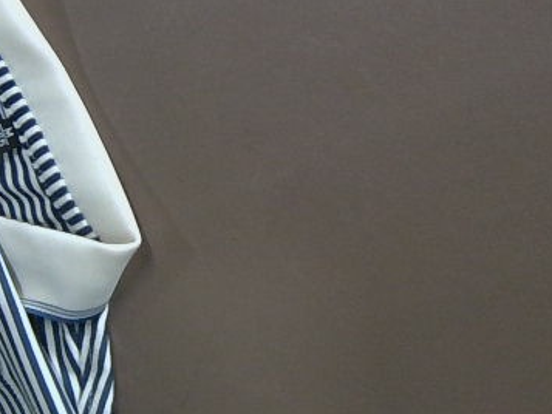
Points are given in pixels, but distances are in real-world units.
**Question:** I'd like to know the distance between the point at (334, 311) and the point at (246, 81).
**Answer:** My estimate is 102 mm.

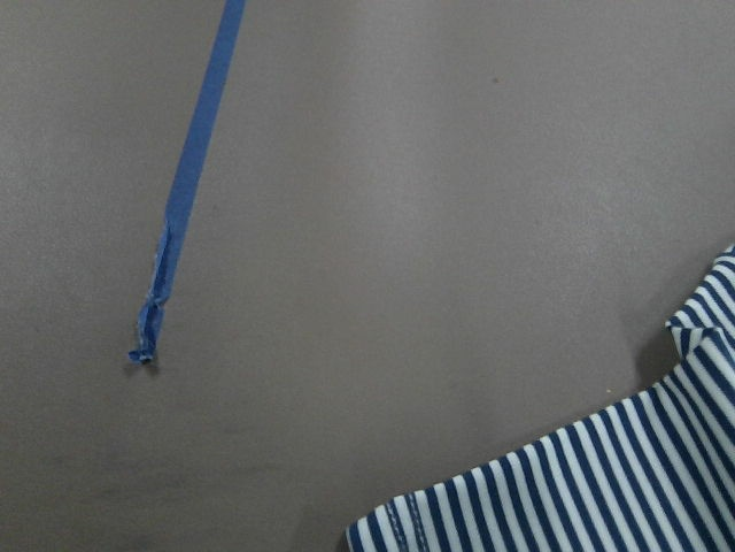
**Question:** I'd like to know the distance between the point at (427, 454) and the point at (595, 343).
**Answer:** My estimate is 70 mm.

